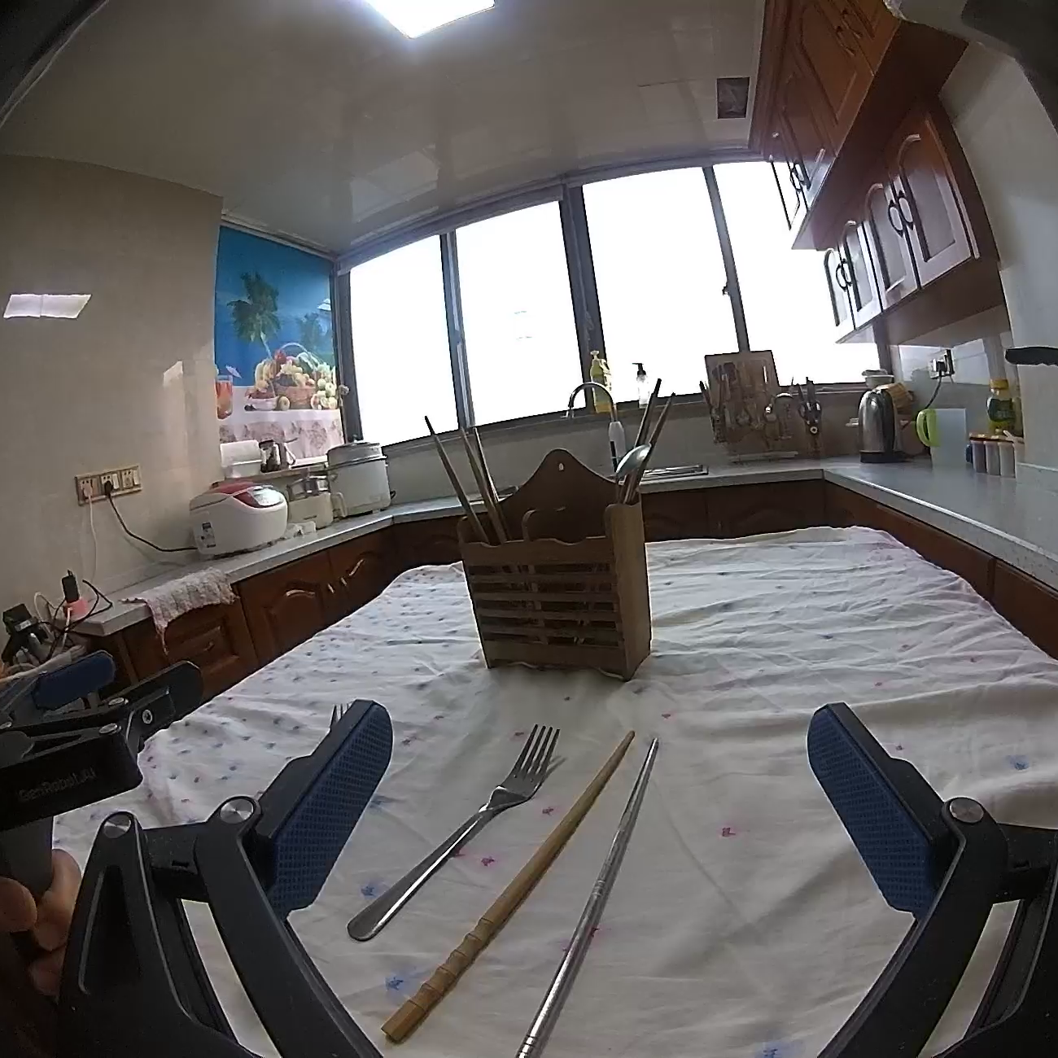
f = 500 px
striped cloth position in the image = Not in the image.
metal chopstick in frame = 1.
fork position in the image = <465, 823>
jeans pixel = Can't see any jeans.
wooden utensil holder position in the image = <561, 593>
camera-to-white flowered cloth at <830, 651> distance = 0.371 m.
